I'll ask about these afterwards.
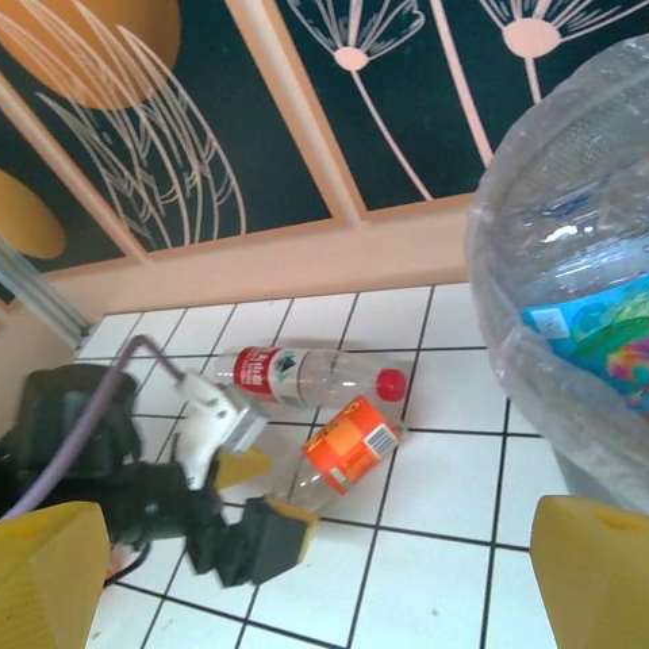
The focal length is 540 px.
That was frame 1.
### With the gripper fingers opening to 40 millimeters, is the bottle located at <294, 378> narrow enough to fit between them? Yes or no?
No

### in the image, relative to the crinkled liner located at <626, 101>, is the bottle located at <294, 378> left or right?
Left

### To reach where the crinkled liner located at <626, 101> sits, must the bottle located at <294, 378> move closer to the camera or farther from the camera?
Closer

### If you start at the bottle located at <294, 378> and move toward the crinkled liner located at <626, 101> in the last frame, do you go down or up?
Up

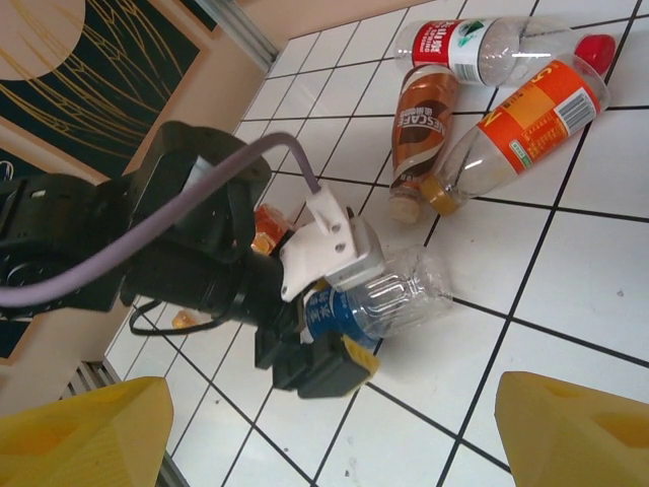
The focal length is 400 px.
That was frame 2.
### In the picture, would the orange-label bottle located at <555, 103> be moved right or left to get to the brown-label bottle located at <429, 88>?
Left

